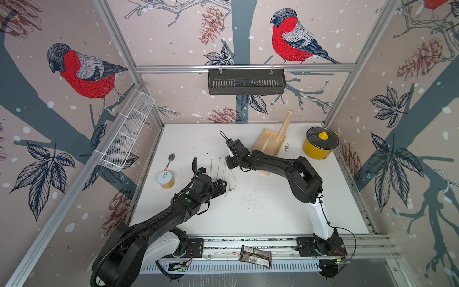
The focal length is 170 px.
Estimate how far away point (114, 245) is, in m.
0.399
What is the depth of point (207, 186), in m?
0.681
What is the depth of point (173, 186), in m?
0.939
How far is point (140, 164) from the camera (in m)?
1.027
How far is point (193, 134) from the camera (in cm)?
120.4
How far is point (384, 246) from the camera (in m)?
0.763
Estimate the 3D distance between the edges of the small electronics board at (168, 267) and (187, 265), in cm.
8.6
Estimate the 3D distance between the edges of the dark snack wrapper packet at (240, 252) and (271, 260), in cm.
13.2
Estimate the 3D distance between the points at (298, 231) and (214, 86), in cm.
83.5
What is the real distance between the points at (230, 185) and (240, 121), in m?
0.507
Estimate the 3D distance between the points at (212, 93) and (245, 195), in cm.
56.0
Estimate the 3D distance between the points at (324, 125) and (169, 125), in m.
1.111
